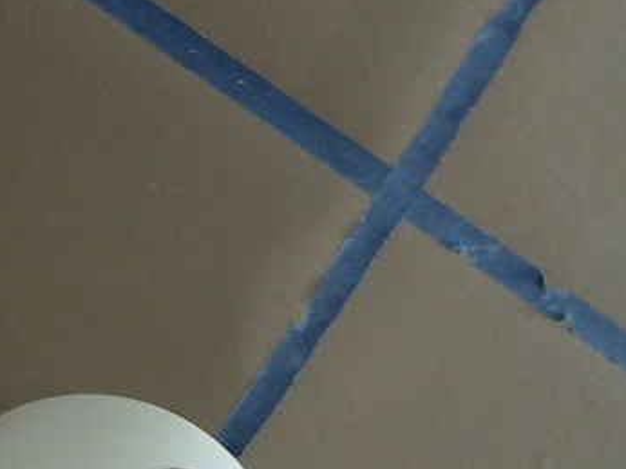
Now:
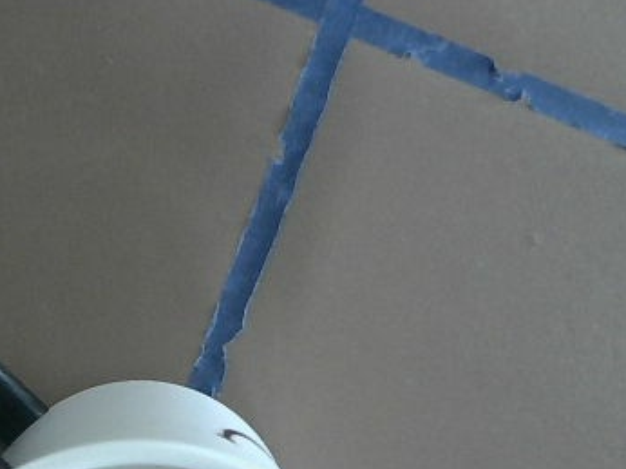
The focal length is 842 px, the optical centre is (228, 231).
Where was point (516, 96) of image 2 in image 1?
[559, 316]
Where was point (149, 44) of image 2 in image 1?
[195, 180]
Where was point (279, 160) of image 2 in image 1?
[301, 325]
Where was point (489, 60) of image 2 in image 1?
[539, 274]
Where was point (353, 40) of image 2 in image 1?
[405, 222]
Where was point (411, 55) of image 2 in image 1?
[461, 250]
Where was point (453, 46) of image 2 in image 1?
[505, 250]
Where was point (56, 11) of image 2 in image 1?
[109, 127]
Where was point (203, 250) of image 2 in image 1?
[201, 402]
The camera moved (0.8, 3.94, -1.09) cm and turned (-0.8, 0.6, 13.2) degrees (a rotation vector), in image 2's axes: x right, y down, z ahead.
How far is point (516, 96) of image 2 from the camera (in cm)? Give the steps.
In image 1: (559, 316)
Lens distortion: small
Without the rotation = (559, 316) rotated by (0.8, -0.6, -13.2) degrees = (558, 228)
Parallax in y = 228 − 96 = 132 px
Pixels from centre = 228 − 231 = -3 px
Depth = (focal length × move down − pixels from centre × move ahead) / parallax = (842 × 3.94 − (-3) × (-1.09)) / 132 = (3317.48 − 3.27) / 132 = 3314.21 / 132 = 25.1 cm
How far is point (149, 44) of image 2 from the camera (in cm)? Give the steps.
In image 1: (195, 180)
Lens distortion: small
Without the rotation = (195, 180) rotated by (0.8, -0.6, -13.2) degrees = (174, 178)
Parallax in y = 178 − 44 = 134 px
Pixels from centre = 178 − 231 = -53 px
Depth = (focal length × move down − pixels from centre × move ahead) / parallax = (842 × 3.94 − (-53) × (-1.09)) / 134 = (3317.48 − 57.77) / 134 = 3259.71 / 134 = 24.3 cm
